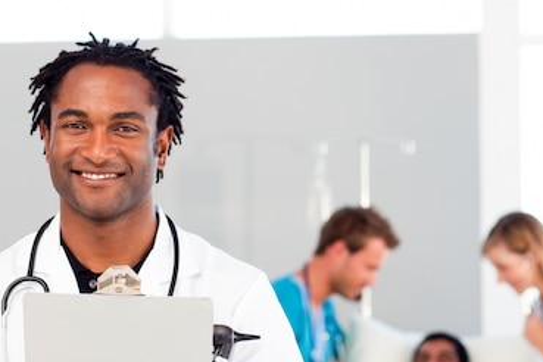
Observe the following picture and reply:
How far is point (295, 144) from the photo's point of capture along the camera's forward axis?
183 inches

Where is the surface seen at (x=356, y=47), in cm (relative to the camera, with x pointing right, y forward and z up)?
(31, 468, 49)

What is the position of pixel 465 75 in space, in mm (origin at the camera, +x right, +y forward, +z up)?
(701, 4630, 380)

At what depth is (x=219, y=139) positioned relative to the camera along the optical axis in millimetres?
4671

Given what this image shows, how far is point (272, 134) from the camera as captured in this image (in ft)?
15.3

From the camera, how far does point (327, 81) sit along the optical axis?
4685mm

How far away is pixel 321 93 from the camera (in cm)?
468

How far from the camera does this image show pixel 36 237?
60.9 inches

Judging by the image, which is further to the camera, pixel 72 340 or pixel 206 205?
pixel 206 205

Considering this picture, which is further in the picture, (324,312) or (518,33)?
(518,33)

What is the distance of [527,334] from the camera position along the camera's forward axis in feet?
11.7

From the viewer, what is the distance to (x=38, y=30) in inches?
195

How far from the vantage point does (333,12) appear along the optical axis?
484 cm

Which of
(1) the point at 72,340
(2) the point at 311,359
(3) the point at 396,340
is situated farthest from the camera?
(3) the point at 396,340

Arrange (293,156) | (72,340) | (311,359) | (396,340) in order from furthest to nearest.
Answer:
1. (293,156)
2. (396,340)
3. (311,359)
4. (72,340)

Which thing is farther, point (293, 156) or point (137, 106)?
point (293, 156)

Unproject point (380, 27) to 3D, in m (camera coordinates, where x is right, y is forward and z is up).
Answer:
(0.41, 4.82, 0.58)

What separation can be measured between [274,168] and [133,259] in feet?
10.2

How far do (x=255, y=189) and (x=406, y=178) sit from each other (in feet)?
1.80

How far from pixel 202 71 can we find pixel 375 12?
694 mm

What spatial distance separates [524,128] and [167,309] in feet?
11.6

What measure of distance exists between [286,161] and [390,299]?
2.05 ft

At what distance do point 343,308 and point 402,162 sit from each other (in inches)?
22.4
